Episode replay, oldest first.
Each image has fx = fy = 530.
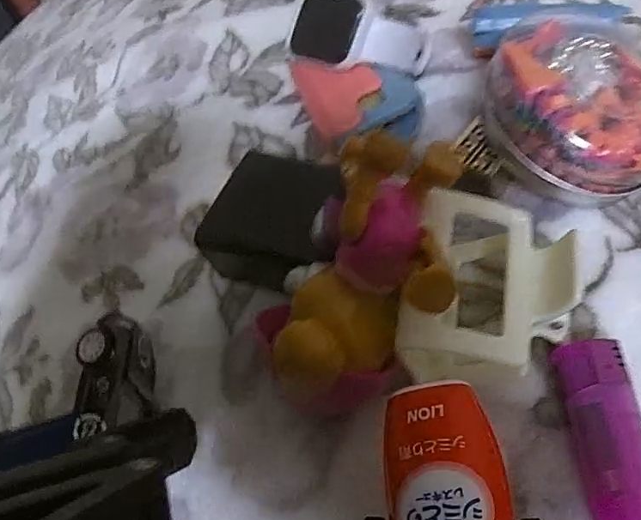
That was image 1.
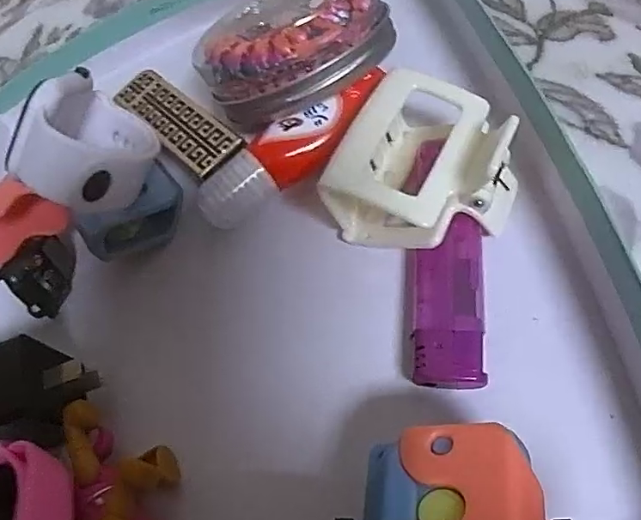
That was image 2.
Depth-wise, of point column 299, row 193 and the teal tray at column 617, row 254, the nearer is the teal tray at column 617, row 254.
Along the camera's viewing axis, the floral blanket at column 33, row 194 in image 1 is 29 cm out.
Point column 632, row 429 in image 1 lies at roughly 11 cm from the camera.
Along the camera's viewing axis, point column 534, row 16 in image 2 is 21 cm out.
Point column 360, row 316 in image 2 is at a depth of 16 cm.
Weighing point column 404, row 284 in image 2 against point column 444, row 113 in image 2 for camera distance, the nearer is point column 404, row 284 in image 2.
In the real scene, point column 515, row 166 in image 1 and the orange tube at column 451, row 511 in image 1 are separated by 11 cm, point to point.
